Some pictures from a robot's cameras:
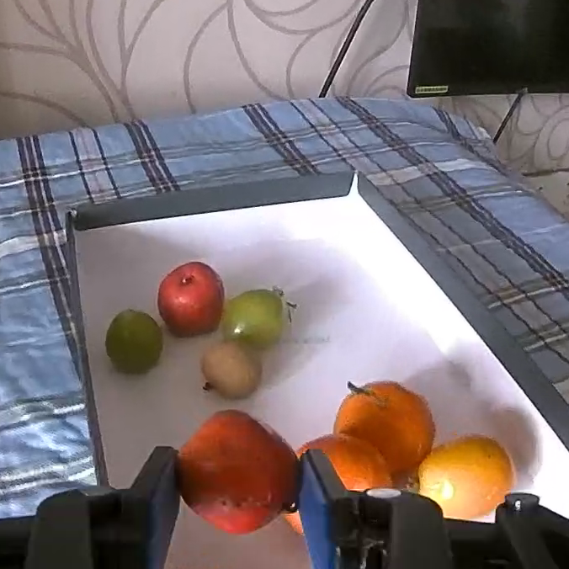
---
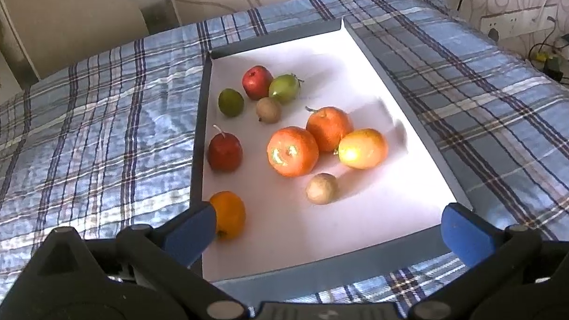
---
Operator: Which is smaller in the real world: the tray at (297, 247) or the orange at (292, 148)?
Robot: orange
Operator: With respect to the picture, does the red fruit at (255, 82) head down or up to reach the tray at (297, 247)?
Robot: down
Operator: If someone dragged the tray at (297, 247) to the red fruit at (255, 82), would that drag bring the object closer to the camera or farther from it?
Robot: farther
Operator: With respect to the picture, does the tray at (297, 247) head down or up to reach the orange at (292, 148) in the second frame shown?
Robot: up
